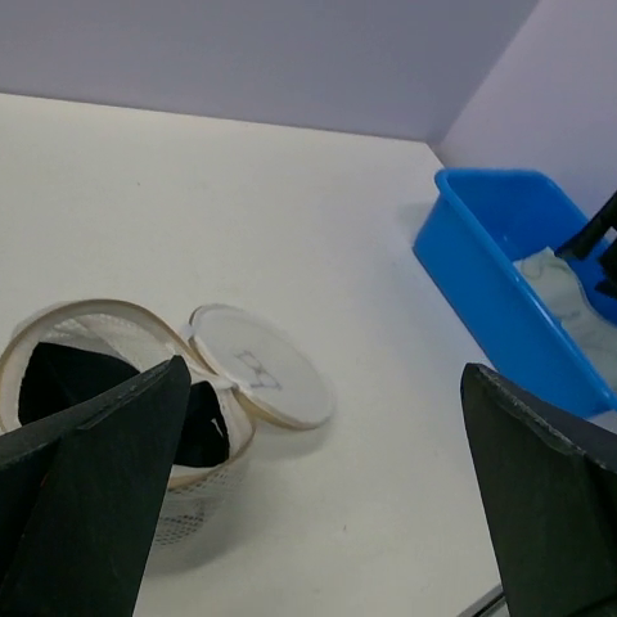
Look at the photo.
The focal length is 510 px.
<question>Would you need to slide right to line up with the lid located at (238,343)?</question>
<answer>no</answer>
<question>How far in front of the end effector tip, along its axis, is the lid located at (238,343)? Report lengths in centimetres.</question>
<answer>~21.0 cm</answer>
